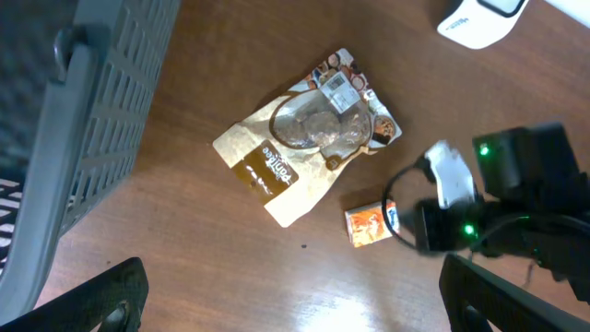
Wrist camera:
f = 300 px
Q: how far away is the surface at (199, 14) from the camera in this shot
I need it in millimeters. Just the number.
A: 396
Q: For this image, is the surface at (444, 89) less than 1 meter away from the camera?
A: yes
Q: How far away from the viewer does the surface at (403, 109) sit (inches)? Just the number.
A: 18.3
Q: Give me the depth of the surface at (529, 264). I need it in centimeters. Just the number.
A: 54.3
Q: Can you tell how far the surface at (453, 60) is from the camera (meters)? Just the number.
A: 0.476
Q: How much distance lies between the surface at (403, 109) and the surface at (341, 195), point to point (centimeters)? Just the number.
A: 16.6
